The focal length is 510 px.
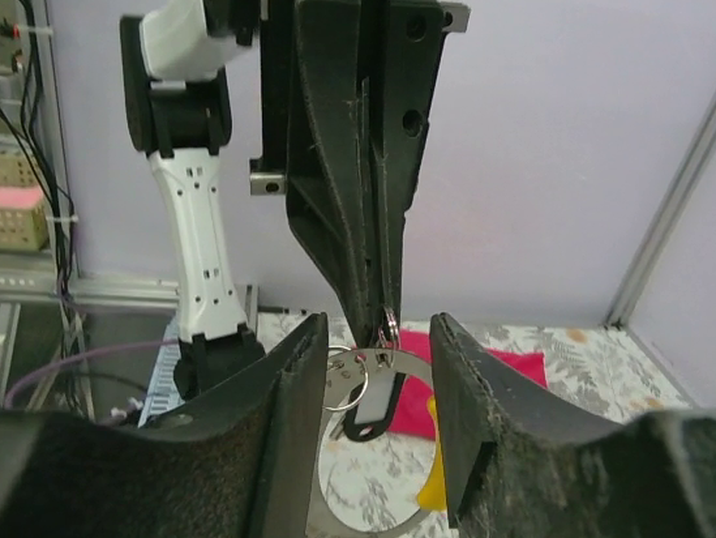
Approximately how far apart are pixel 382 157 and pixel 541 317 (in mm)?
922

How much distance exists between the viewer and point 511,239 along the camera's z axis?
0.91 m

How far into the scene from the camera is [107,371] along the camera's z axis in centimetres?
69.7

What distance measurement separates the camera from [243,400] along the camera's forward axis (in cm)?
8.5

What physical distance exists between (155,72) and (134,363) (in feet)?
1.37

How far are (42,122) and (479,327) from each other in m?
0.75

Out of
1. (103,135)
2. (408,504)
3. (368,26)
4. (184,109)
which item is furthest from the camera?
(103,135)

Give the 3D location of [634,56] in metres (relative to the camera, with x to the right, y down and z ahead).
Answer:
(0.428, -0.328, 0.758)

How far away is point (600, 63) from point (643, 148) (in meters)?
0.18

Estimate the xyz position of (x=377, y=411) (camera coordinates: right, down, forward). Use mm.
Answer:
(8, 54, 193)

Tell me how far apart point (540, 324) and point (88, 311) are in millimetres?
819

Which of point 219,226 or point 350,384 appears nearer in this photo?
point 350,384

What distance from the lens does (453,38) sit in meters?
0.72

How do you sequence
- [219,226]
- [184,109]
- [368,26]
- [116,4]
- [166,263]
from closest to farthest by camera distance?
[368,26] < [184,109] < [219,226] < [116,4] < [166,263]

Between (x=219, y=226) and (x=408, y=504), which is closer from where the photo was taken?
(x=219, y=226)

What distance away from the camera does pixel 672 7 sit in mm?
725

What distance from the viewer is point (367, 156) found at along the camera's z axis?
187 mm

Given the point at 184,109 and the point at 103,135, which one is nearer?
the point at 184,109

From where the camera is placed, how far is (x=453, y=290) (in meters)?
0.96

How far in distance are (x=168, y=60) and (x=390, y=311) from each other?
0.36m

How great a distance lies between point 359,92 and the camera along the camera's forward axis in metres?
0.18

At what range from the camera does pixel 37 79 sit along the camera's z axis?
0.66 metres

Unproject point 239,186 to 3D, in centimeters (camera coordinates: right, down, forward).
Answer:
(-18.2, -12.7, 79.2)
